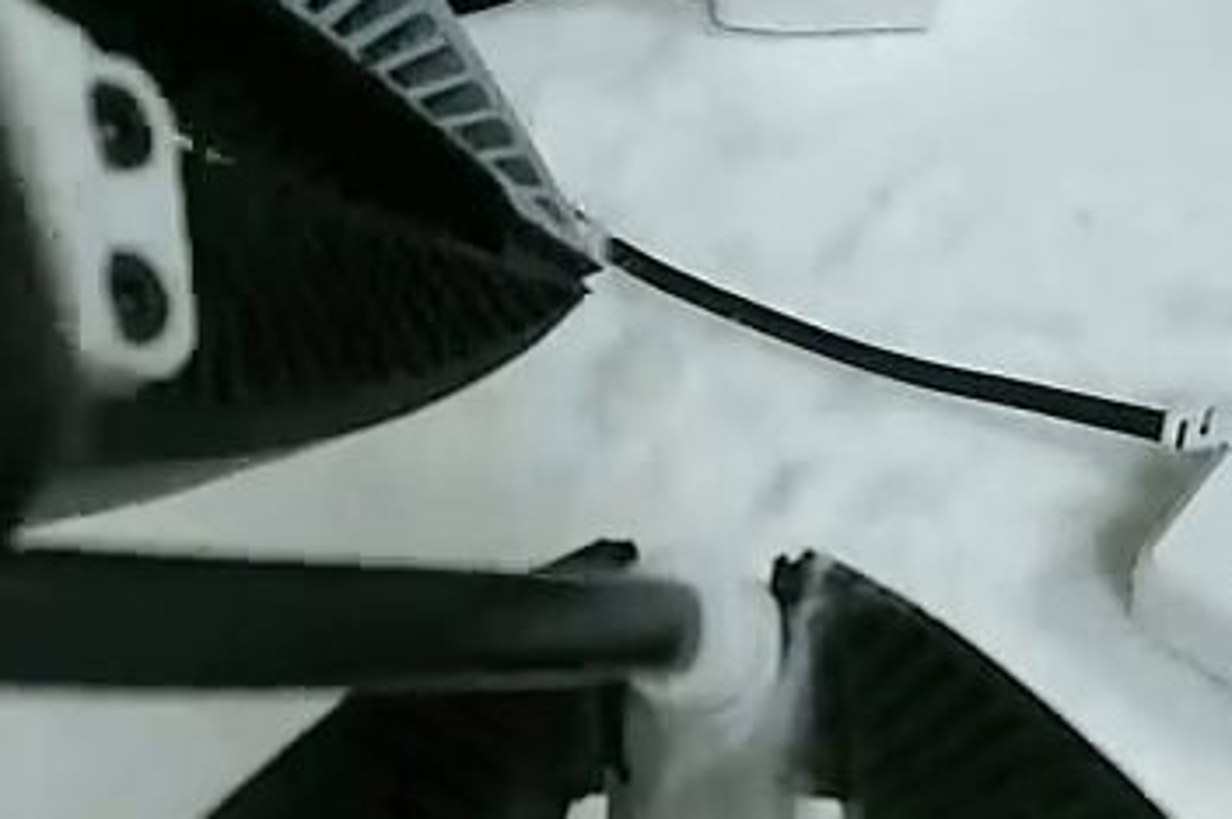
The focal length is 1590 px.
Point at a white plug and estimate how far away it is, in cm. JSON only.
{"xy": [691, 778], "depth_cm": 11.8}
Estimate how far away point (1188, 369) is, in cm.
28.8
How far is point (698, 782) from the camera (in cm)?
11.8
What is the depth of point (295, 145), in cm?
11.8
